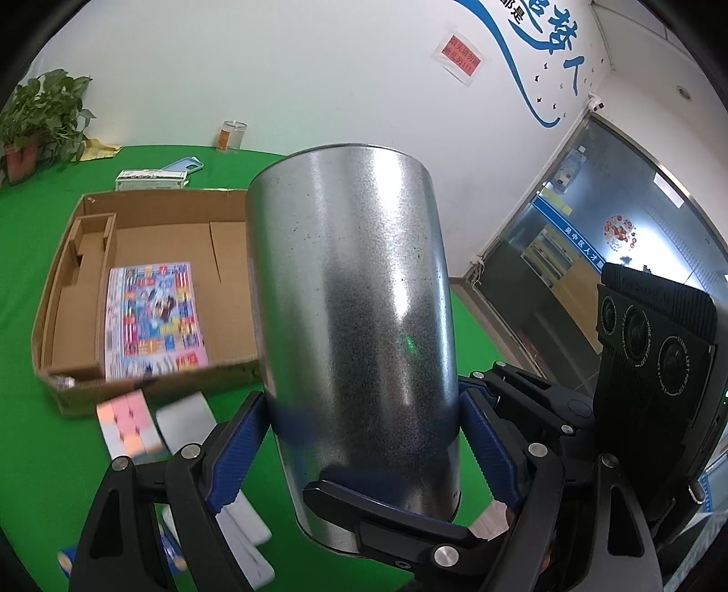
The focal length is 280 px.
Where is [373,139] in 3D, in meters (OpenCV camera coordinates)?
(0.042, -0.818, 1.120)

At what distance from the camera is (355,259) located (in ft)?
0.28

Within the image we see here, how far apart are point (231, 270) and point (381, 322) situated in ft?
1.46

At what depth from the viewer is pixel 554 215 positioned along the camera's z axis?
204.9 centimetres

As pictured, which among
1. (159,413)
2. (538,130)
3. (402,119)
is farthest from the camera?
(538,130)

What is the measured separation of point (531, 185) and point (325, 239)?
275.9 centimetres

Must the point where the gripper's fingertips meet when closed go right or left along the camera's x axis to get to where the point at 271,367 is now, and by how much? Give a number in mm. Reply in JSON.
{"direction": "left", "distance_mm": 34}

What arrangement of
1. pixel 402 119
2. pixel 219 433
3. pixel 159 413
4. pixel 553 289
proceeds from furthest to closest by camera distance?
pixel 553 289, pixel 402 119, pixel 159 413, pixel 219 433

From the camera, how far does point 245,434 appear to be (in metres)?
0.09

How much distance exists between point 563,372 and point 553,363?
0.15 meters

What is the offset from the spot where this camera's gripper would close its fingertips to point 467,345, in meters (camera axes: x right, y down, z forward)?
(0.262, 0.043, 0.547)

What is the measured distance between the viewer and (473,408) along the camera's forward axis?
0.10 metres

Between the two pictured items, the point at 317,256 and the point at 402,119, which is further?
the point at 402,119

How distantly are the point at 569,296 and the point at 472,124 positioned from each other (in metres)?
1.75

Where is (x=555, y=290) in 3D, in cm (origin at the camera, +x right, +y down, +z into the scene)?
(177.3, -22.4, 215.4)

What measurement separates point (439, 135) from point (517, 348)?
2.13 metres

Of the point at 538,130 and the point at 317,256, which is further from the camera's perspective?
the point at 538,130

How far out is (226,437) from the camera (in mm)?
78

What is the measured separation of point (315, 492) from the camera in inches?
2.98

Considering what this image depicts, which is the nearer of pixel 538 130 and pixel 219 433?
pixel 219 433

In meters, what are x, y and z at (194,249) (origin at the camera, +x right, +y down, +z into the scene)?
(-0.316, -0.121, 0.441)

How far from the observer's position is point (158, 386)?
24.1cm

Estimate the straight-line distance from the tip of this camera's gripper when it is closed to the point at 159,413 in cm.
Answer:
23.7

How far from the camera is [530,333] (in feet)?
7.87

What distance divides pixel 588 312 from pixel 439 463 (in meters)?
2.68

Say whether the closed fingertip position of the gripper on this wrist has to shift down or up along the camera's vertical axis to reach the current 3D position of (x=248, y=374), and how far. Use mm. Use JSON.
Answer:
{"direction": "down", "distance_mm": 39}

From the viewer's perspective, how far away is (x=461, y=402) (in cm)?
10.9
